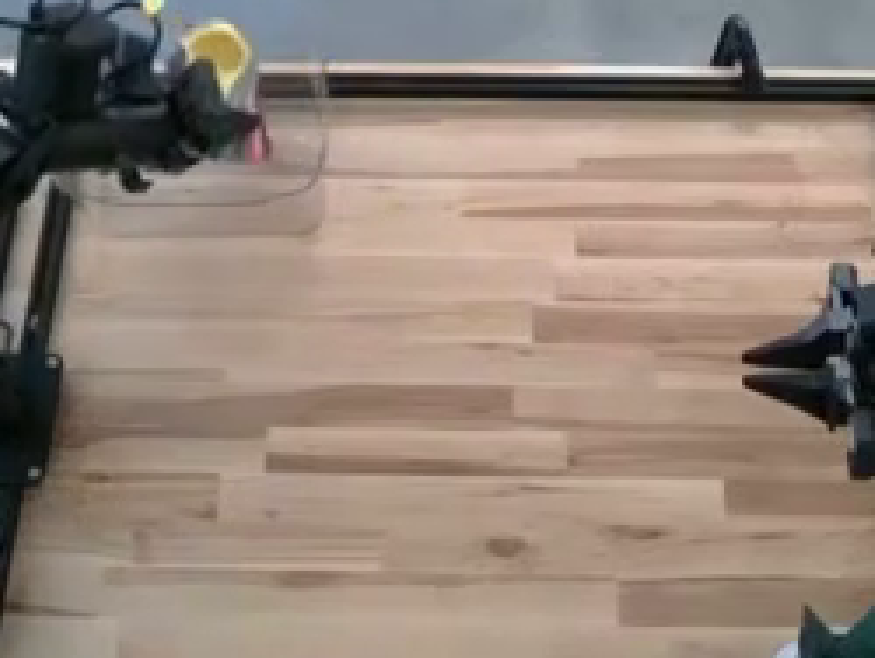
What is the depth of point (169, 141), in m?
0.931
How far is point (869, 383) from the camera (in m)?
0.869
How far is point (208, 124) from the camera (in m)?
0.886
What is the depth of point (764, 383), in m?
0.898
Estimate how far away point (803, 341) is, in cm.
90.4
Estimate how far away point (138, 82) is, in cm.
92.5
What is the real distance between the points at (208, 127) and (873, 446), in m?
0.564
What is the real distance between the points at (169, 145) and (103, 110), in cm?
6.1
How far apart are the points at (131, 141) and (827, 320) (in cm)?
58.2
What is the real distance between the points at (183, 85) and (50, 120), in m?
0.110
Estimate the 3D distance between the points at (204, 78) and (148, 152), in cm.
8.8
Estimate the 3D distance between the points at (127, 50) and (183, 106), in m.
0.080
